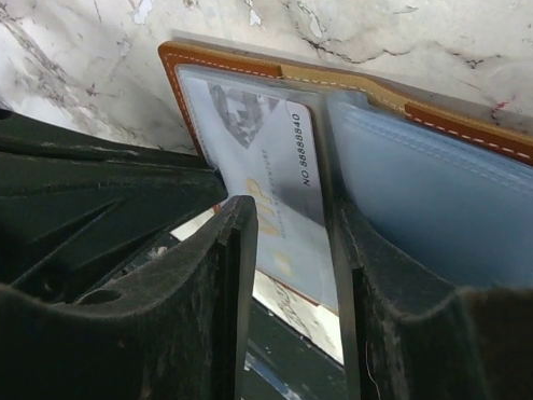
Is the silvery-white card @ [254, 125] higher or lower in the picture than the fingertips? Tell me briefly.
In the picture, the silvery-white card @ [254, 125] appears higher than the fingertips.
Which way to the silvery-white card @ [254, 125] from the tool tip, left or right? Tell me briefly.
The silvery-white card @ [254, 125] is positioned to the gripper's left.
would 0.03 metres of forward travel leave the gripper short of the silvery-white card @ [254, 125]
No
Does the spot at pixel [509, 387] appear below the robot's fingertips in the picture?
Yes.
